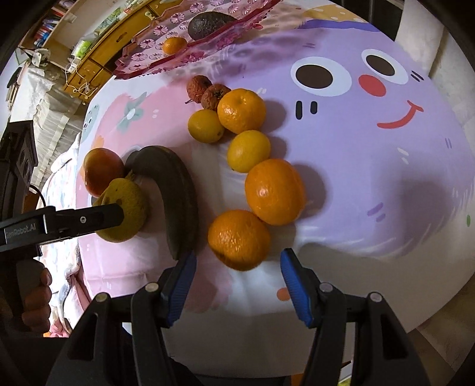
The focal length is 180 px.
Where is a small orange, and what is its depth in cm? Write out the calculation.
Position in the image: (274, 188)
Edges: (262, 161), (287, 223)
Size in pixels = √((287 − 262)² + (223 − 161)²) = 67 px
Actual size ≈ 4.4 cm
Distance from the camera = focal length × actual size / size in pixels = 180 × 4.4 / 67 = 11.8 cm
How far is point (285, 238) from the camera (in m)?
0.14
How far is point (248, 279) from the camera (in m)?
0.15
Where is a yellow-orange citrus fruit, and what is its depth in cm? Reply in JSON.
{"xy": [241, 109], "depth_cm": 12.8}
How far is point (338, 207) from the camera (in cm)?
12.8
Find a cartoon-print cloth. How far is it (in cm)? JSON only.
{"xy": [380, 152], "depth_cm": 11.8}
